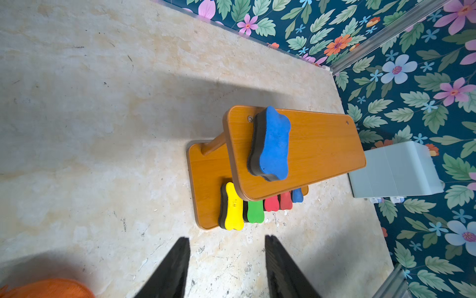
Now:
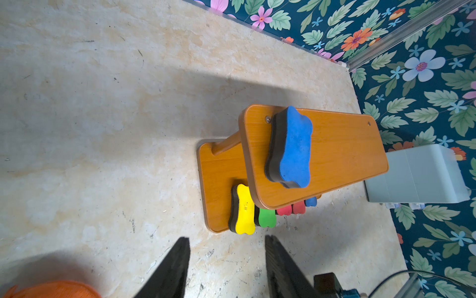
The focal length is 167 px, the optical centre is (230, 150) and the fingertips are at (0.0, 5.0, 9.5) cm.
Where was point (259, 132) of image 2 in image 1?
[242, 130]
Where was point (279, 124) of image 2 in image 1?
[259, 123]
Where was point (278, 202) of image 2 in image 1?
[260, 194]
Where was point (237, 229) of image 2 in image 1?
[227, 225]
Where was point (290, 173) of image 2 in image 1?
[269, 167]
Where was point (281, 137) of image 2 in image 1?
[261, 134]
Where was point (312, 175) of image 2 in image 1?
[292, 169]
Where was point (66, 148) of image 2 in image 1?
[57, 151]
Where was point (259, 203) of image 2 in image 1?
[242, 195]
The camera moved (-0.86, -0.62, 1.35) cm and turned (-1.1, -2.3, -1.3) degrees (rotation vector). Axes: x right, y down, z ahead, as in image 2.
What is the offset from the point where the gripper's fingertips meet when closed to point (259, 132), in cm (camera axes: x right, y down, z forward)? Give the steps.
Same point in image 1: (242, 130)
Lens distortion: small
Corrected for the turn = (242, 130) rotated by (1.1, 2.3, 1.3) degrees = (249, 127)
Parallax in x = 249 - 259 = -10 px
Pixels from centre = 249 - 230 = 19 px
Depth = (focal length · move right - pixels from centre · move ahead) / parallax = (167 · (-0.86) - 19 · 1.35) / (-10) = (-143.62 - 25.65) / (-10) = -169.27 / (-10) = 16.9 cm
Right of the camera = (x - centre x) · depth / focal length = (259 - 230) · 16.9 / 167 = 2.9 cm
Down from the camera = (y - centre y) · depth / focal length = (132 - 150) · 16.9 / 167 = -1.8 cm
Offset = (right, down, depth) - fingertips = (2.9, -1.8, 16.9) - (0.0, 5.0, 9.5) = (2.9, -6.8, 7.4) cm
Would the fingertips close on that exact spot? no
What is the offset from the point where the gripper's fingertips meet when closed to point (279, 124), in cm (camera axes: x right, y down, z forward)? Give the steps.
Same point in image 1: (259, 123)
Lens distortion: small
Corrected for the turn = (259, 123) rotated by (1.1, 2.3, 1.3) degrees = (267, 120)
Parallax in x = 267 - 279 = -12 px
Pixels from centre = 267 - 230 = 37 px
Depth = (focal length · move right - pixels from centre · move ahead) / parallax = (167 · (-0.86) - 37 · 1.35) / (-12) = (-143.62 - 49.95) / (-12) = -193.57 / (-12) = 16.1 cm
Right of the camera ≈ 4.7 cm
Down from the camera ≈ -2.3 cm
Offset = (right, down, depth) - fingertips = (4.7, -2.3, 16.1) - (0.0, 5.0, 9.5) = (4.7, -7.3, 6.6) cm
Would the fingertips close on that exact spot? no
